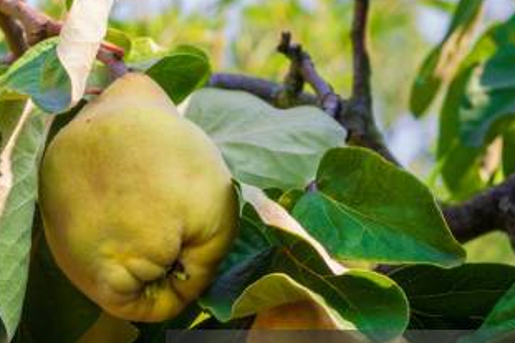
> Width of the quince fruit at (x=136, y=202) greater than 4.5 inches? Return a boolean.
False
